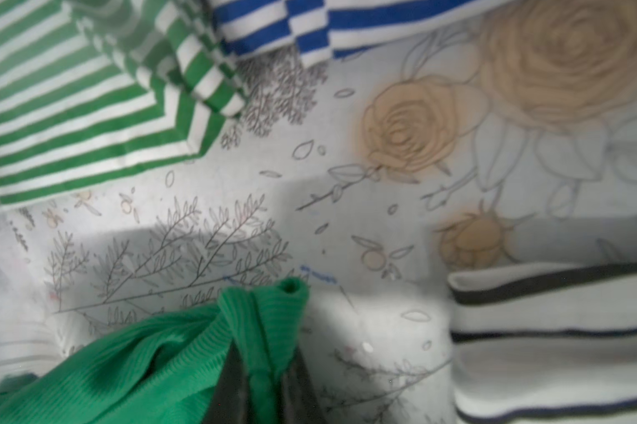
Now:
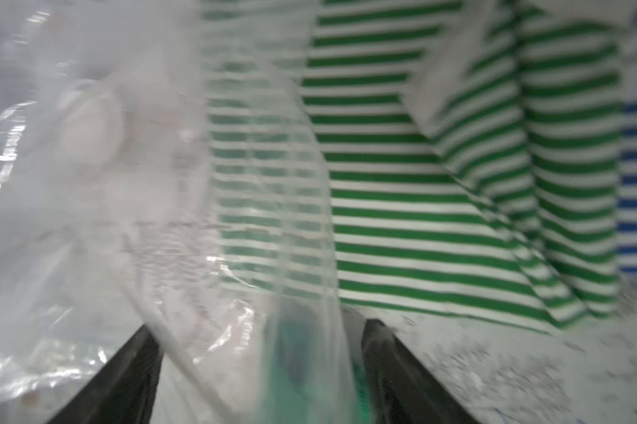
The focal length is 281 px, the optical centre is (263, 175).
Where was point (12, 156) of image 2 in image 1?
out of view
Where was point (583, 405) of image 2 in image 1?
[303, 247]
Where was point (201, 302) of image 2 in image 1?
out of view
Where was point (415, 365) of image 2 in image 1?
on the gripper
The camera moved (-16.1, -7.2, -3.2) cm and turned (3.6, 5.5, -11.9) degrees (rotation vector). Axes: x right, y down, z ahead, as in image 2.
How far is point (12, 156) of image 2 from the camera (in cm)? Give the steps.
In image 1: out of view, so can't triangulate
Depth by eye: about 23.0 cm
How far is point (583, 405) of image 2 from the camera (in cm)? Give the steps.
In image 1: (303, 247)
Lens distortion: small, but non-square pixels can throw off triangulation
Depth by eye: about 14.0 cm
